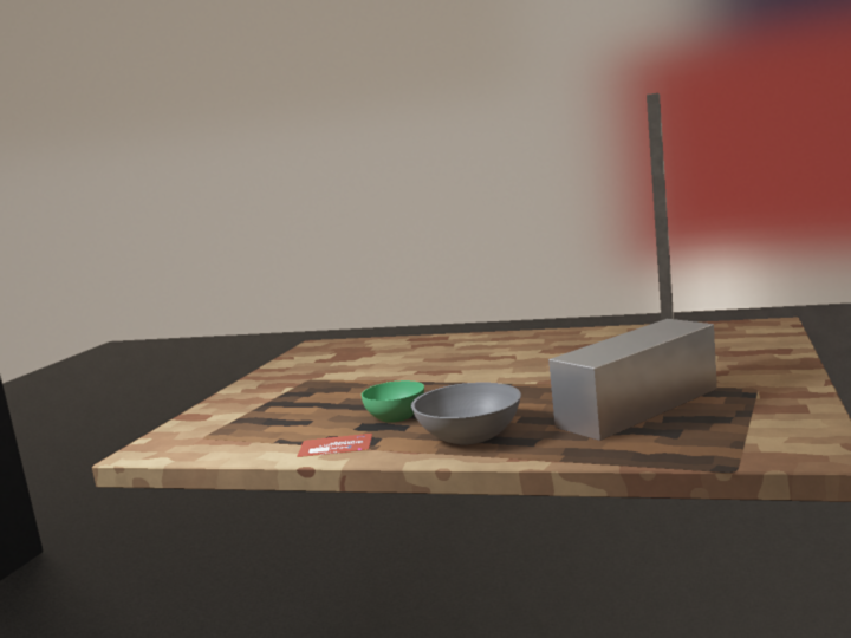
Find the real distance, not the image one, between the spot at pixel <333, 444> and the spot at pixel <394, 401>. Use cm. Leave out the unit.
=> 9
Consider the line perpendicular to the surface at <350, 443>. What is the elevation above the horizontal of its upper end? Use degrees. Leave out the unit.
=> 90
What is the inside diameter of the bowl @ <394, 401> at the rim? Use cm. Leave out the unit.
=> 8
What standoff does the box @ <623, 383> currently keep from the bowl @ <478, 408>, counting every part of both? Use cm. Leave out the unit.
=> 4
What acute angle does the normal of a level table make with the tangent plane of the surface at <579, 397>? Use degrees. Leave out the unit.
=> 0
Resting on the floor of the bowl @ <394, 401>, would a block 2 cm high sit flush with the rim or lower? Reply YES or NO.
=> YES
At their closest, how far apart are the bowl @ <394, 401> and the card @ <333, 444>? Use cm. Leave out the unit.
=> 3
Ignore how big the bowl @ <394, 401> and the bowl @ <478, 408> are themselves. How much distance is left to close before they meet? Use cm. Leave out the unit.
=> 3
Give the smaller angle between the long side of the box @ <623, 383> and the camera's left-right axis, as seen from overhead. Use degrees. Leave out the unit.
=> 36
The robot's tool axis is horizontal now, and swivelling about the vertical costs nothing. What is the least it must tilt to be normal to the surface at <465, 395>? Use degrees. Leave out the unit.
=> 23
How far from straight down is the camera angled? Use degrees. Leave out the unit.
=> 78
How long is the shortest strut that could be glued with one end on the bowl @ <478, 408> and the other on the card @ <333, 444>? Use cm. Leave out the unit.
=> 7
